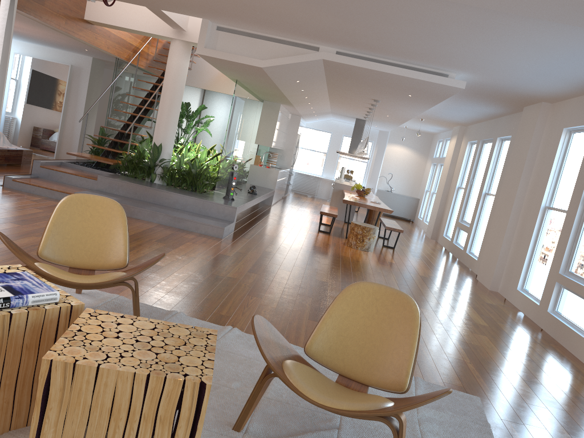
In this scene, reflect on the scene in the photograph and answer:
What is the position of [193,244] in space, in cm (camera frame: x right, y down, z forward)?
(-116, 31, 595)

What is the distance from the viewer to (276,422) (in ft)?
8.28

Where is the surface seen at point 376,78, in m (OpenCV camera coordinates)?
(1.15, -1.92, 6.90)

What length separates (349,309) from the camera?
2680 millimetres

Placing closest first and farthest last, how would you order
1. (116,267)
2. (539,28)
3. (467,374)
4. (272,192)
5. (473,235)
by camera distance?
1. (116,267)
2. (467,374)
3. (539,28)
4. (473,235)
5. (272,192)

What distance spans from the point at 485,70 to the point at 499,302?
293 cm

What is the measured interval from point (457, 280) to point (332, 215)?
250 centimetres

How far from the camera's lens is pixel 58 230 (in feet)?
10.8

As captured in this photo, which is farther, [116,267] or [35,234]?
[35,234]

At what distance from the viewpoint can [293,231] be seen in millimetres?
8552

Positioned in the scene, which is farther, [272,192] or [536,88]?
[272,192]

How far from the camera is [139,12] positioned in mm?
7623

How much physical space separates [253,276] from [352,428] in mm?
2670

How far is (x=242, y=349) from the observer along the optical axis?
130 inches

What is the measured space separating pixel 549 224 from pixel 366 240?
2.75 meters

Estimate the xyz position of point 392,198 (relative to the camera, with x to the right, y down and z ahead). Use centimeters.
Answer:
(304, -61, 1535)

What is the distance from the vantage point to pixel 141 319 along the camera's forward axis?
211 cm

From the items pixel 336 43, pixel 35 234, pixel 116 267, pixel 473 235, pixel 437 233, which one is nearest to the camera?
pixel 116 267

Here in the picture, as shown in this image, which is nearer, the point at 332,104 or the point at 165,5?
the point at 165,5

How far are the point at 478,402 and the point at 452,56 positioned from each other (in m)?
3.78

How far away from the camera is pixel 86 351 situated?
1726 millimetres

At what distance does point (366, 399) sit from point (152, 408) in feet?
3.04

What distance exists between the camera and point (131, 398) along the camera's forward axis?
1.68m
